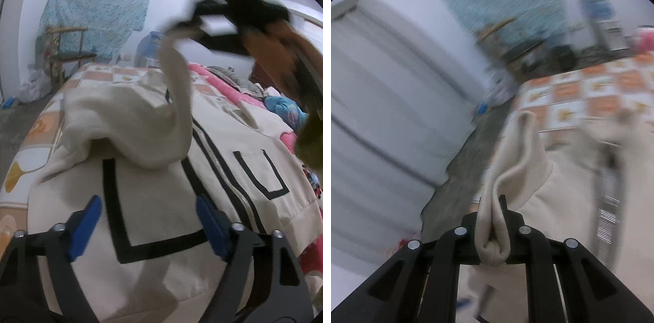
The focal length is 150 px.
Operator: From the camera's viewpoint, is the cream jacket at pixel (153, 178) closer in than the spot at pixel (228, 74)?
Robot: Yes.
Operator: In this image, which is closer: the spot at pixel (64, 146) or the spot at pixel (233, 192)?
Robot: Between the spot at pixel (64, 146) and the spot at pixel (233, 192), the one more in the foreground is the spot at pixel (64, 146).
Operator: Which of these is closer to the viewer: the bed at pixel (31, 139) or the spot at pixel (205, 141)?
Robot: Comparing how far the bed at pixel (31, 139) and the spot at pixel (205, 141) are from the camera, the nearer is the bed at pixel (31, 139).
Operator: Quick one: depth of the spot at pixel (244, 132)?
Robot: The distance between the lens and the spot at pixel (244, 132) is 35.6 cm.
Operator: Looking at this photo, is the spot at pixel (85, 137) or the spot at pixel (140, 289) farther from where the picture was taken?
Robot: Comparing the spot at pixel (140, 289) and the spot at pixel (85, 137), the more distant object is the spot at pixel (85, 137).
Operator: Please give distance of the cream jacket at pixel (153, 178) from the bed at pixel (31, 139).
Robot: The segment joining the cream jacket at pixel (153, 178) and the bed at pixel (31, 139) has a length of 20.0 cm.
